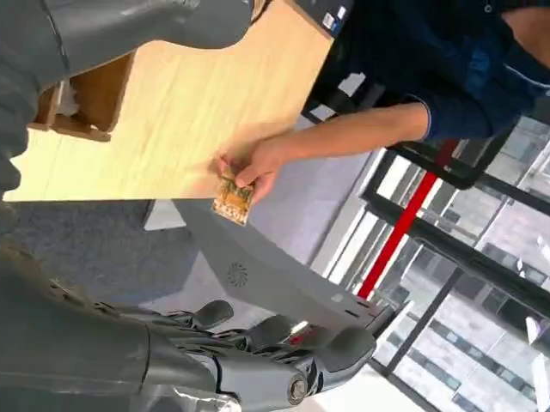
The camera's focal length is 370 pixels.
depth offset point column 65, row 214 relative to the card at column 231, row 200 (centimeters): 66
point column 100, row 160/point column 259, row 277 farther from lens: point column 259, row 277
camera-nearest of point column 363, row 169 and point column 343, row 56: point column 343, row 56
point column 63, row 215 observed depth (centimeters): 124
